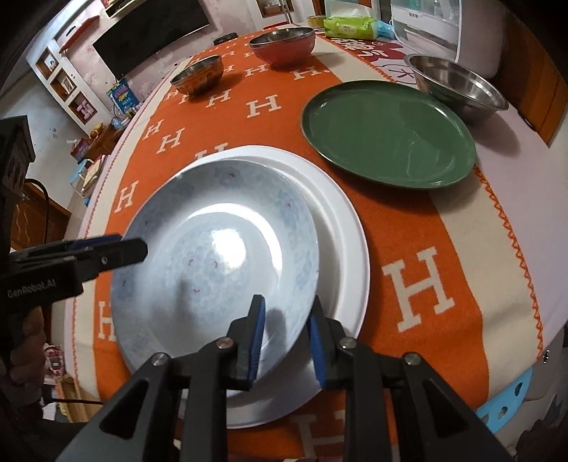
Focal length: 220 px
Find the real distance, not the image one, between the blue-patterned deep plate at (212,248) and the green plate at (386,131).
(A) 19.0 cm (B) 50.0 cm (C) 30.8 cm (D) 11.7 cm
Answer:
A
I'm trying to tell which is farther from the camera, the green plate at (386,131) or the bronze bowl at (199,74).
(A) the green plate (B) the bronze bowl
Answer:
B
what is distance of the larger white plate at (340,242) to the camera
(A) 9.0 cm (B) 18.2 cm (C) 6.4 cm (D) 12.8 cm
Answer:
D
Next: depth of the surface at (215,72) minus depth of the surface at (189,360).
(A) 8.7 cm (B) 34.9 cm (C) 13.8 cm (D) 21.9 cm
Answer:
D
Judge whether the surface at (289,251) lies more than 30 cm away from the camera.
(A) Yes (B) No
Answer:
B
